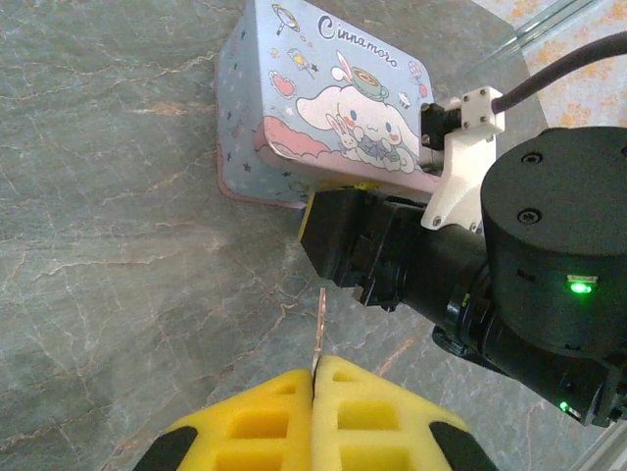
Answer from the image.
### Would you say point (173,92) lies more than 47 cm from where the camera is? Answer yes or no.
No

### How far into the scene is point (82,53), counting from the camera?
~24.4 cm

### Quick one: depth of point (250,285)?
~26.9 cm

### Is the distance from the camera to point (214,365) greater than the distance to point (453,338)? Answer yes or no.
Yes

